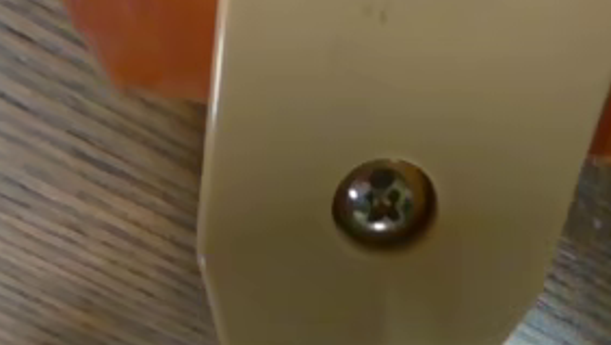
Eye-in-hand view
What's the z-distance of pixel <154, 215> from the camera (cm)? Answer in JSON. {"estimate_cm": 8}
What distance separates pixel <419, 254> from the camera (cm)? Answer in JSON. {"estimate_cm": 6}
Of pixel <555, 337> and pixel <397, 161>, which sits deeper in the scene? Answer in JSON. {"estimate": "pixel <555, 337>"}
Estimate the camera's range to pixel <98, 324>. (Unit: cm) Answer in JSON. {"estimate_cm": 9}
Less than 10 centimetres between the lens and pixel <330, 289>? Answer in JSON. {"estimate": true}
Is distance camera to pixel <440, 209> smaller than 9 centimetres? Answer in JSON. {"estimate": true}
